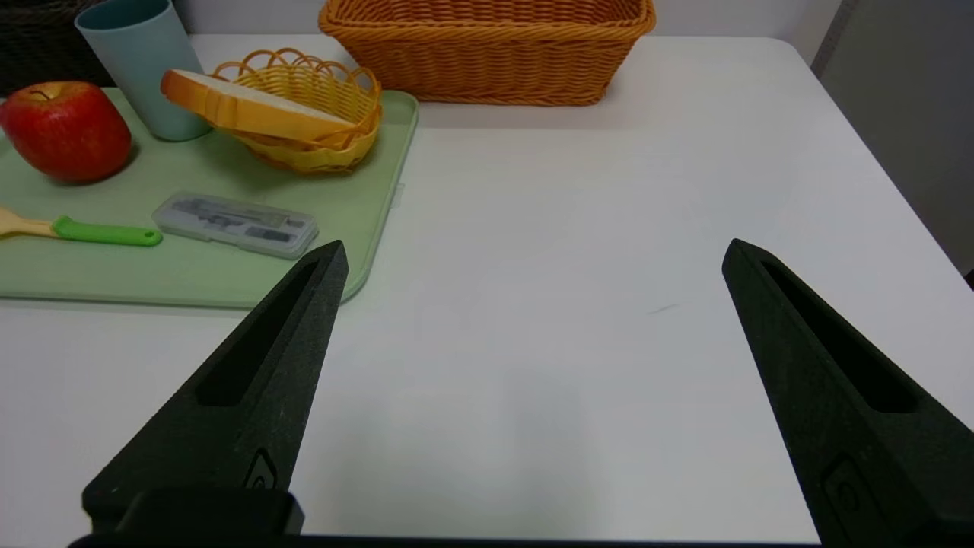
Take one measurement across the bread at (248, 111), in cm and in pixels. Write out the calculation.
Actual size ≈ 12.3 cm
Opposite edges: (161, 87), (328, 134)
Size in pixels = √((328 − 161)² + (134 − 87)²) = 173 px
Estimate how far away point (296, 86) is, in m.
0.45
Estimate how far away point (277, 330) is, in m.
0.09
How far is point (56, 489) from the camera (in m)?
0.25
